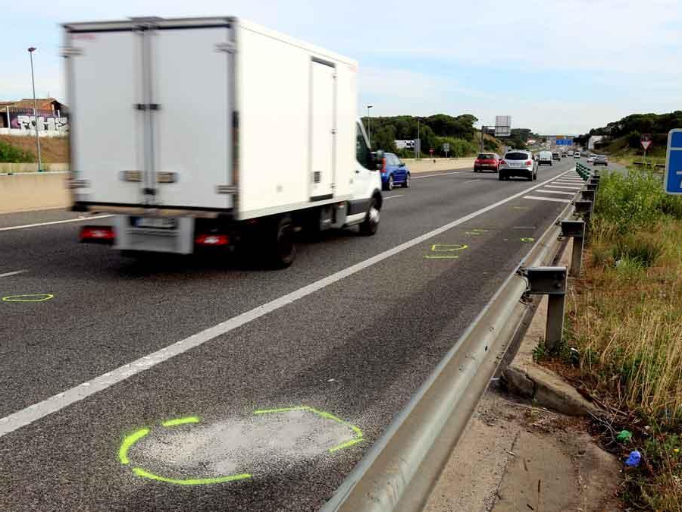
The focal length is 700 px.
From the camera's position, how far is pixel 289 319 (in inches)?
255

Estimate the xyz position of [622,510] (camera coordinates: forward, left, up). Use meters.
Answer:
(3.07, -1.25, -1.13)

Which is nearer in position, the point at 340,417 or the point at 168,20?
the point at 340,417

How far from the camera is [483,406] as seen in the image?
13.8ft

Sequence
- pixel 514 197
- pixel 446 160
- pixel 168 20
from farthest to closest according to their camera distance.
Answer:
pixel 446 160 → pixel 514 197 → pixel 168 20

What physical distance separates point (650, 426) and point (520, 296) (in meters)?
0.99

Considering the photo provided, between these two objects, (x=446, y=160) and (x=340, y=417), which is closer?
(x=340, y=417)

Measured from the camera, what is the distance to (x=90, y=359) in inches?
206

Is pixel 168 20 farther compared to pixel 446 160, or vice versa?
pixel 446 160

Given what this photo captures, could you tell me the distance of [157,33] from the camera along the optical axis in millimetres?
7718

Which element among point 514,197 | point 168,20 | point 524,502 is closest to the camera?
point 524,502

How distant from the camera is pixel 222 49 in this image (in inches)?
294

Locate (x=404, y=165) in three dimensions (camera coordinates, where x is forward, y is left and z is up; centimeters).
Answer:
(2968, -270, 384)

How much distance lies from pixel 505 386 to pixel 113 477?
2460 mm

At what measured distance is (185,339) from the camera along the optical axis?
228 inches

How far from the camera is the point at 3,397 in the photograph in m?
4.45

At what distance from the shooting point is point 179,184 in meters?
7.93

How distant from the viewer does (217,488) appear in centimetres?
335

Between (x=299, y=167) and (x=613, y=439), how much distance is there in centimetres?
613

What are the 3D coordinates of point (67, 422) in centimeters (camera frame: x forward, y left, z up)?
(408, 158, -97)

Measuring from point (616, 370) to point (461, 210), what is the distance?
46.7 ft

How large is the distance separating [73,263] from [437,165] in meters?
44.9

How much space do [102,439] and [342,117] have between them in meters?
7.41
